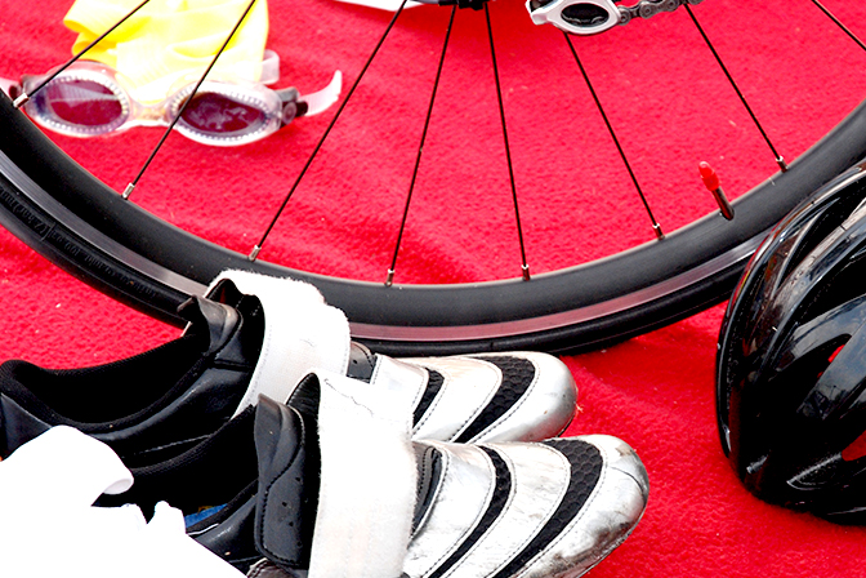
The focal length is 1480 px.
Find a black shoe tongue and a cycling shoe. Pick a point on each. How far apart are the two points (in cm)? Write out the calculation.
Black shoe tongue: pixel (285, 484), depth: about 60.4 cm
Cycling shoe: pixel (456, 505), depth: about 64.9 cm
Gap in the image plane: about 6.9 cm
Depth gap = 64.9 - 60.4 = 4.5 cm
Distance = sqrt(gap in the image plane^2 + depth gap^2) = sqrt(6.9^2 + 4.5^2) = 8.2 cm
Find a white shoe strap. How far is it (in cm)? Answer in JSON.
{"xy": [361, 511], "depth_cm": 60.9}
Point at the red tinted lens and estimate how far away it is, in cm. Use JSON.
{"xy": [222, 115], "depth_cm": 100.7}
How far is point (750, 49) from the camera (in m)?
1.08
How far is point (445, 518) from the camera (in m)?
0.65
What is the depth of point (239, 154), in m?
1.00
